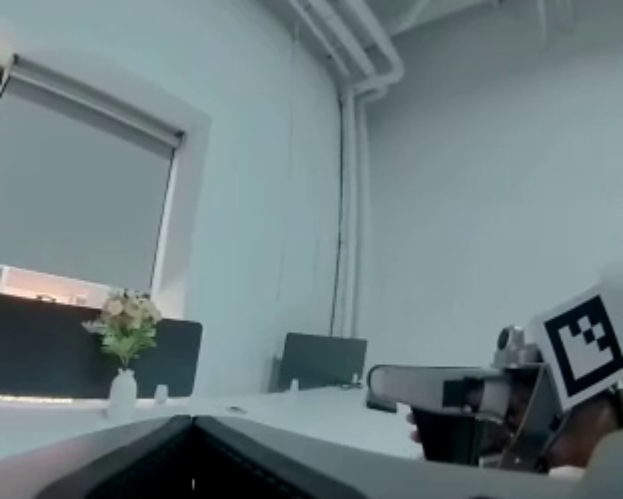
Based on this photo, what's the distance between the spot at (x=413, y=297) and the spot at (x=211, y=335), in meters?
roughly 1.300m
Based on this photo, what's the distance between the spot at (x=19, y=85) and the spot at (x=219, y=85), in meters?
roughly 0.756m
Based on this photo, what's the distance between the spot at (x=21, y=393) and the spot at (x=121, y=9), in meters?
roughly 1.247m
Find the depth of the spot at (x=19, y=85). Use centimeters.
roughly 59.7cm
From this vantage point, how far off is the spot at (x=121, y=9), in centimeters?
roughly 76.5cm
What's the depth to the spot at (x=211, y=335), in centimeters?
roughly 97.9cm
